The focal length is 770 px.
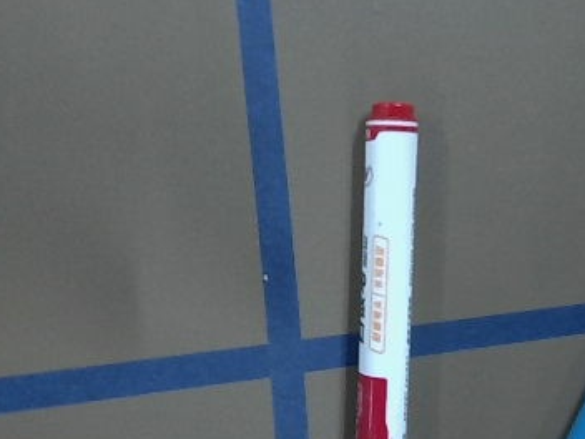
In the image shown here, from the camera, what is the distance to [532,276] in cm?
24.5

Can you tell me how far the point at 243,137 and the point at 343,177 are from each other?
0.03m

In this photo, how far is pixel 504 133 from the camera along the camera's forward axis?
240mm

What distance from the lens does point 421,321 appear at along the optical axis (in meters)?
0.24

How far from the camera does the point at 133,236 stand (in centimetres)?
22.8

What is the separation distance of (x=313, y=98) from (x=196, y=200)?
0.05 meters

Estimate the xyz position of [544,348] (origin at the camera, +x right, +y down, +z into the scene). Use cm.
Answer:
(8.2, 4.2, 24.7)

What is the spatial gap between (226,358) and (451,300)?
71 mm

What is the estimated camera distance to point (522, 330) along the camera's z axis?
24.6cm

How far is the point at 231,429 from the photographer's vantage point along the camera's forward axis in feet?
0.77

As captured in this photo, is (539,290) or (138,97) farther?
(539,290)

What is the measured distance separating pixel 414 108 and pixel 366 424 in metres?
0.10

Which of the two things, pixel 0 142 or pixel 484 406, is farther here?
pixel 484 406

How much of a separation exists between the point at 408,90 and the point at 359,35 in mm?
22

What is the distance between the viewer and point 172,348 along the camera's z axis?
0.23m

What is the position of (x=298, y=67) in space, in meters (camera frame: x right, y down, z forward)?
(0.002, -0.046, 0.230)

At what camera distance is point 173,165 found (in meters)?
0.23

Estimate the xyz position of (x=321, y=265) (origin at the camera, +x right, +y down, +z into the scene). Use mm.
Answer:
(9, 14, 236)

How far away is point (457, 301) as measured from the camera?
24.3 cm

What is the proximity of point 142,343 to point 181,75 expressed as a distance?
78 millimetres
